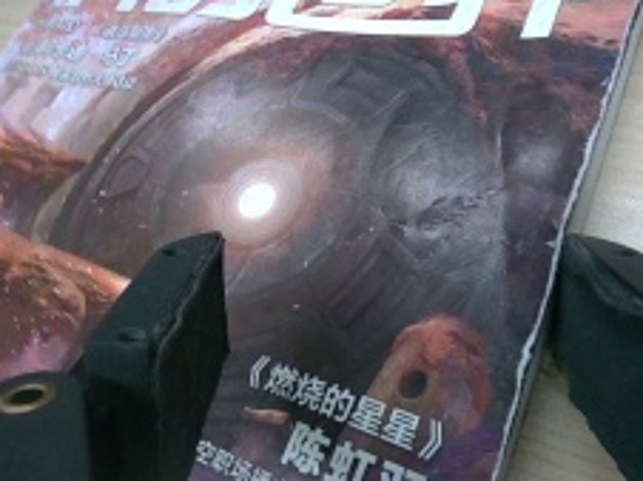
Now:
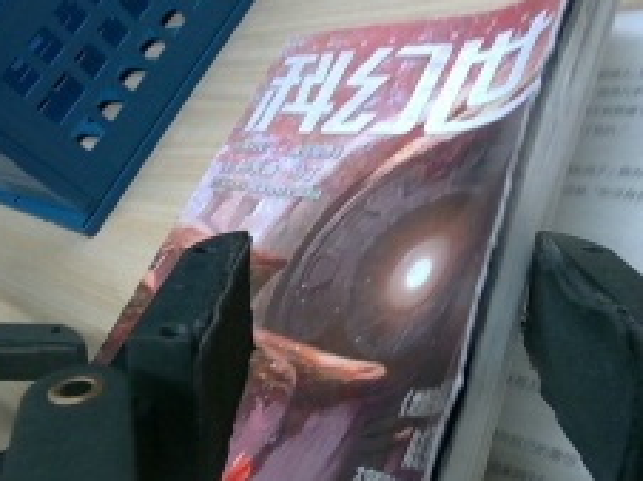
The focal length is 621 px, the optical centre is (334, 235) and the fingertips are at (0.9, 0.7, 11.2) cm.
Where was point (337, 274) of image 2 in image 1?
[145, 181]
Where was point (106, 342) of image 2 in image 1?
out of view
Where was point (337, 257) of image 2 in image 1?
[147, 160]
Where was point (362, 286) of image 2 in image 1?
[177, 199]
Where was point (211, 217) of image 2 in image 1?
[0, 108]
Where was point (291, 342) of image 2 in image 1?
[82, 262]
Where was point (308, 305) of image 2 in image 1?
[107, 217]
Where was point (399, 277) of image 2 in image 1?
[228, 198]
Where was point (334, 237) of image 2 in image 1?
[145, 136]
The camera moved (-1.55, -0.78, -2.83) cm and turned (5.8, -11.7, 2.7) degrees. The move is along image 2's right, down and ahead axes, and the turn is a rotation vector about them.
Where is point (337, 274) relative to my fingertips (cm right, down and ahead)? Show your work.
Match in image 1: (145, 181)
Lens distortion: small
With the camera's turn undone = (145, 181) rotated by (-5.8, 11.7, -2.7) degrees = (277, 251)
Shift in x = 277 − 337 = -60 px
Pixels from centre = 277 − 334 = -57 px
Depth = (focal length × move right − pixels from centre × move ahead) ÷ shift = (621 × (-1.55) − (-57) × (-2.83)) ÷ (-60) = (-962.55 − 161.31) ÷ (-60) = -1123.86 ÷ (-60) = 18.7 cm
Right of the camera = (x − centre x) × depth ÷ focal length = (337 − 334) × 18.7 ÷ 621 = 0.1 cm
Down from the camera = (y − centre y) × depth ÷ focal length = (274 − 235) × 18.7 ÷ 621 = 1.2 cm
From the fingertips = (right, down, depth) − fingertips = (0.1, 1.2, 18.7) − (0.9, 0.7, 11.2) = (-0.8, 0.5, 7.5) cm
If I closed now, would that point be between the fingertips? no
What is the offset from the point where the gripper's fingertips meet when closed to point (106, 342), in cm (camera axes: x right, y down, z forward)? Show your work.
Match in image 1: out of view, so can't triangulate
Depth ≈ 22.3 cm
Right of the camera = (x − centre x) × depth ÷ focal length = (106 − 334) × 22.3 ÷ 621 = -8.2 cm
Down from the camera = (y − centre y) × depth ÷ focal length = (342 − 235) × 22.3 ÷ 621 = 3.8 cm
From the fingertips = (right, down, depth) − fingertips = (-8.2, 3.8, 22.3) − (0.9, 0.7, 11.2) = (-9.1, 3.1, 11.1) cm
If I closed now, would that point be between the fingertips? no
